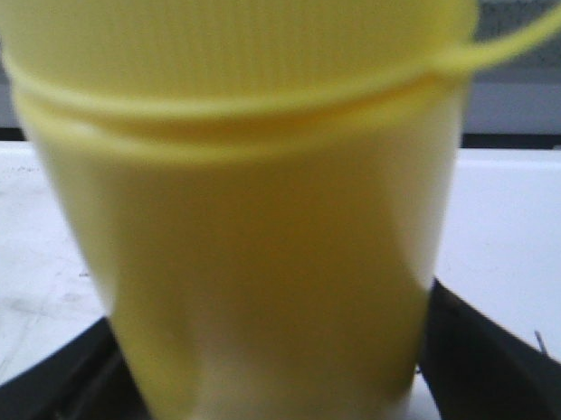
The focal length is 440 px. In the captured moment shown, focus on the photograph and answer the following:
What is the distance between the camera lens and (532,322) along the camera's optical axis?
7.67 inches

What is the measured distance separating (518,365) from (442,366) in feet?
0.080

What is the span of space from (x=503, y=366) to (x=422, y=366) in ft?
0.120

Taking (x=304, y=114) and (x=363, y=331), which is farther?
(x=304, y=114)

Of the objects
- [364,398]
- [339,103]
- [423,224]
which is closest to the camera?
[364,398]

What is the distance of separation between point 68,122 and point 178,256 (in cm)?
6.9

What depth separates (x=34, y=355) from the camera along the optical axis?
0.195 m

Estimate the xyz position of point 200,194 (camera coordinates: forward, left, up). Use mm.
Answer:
(83, 15, 3)

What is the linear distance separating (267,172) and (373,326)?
0.042m

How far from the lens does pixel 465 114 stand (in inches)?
10.26

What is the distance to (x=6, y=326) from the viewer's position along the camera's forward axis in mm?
208

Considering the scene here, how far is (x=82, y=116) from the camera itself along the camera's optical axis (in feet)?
0.396

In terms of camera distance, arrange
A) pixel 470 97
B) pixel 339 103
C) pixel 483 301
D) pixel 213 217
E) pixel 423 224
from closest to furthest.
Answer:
pixel 213 217, pixel 339 103, pixel 423 224, pixel 483 301, pixel 470 97

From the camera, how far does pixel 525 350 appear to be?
82mm

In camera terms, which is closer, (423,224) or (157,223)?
(157,223)

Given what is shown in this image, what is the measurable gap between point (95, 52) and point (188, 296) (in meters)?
0.070

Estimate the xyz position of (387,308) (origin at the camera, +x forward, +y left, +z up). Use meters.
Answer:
(0.107, -0.025, -0.023)

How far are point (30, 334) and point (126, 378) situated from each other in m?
0.139

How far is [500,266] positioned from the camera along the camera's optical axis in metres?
0.221

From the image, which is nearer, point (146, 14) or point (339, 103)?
point (146, 14)

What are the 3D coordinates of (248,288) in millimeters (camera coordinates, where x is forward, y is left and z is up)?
(81, 6, -14)

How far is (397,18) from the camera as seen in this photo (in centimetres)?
15.2

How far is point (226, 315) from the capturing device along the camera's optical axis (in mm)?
81
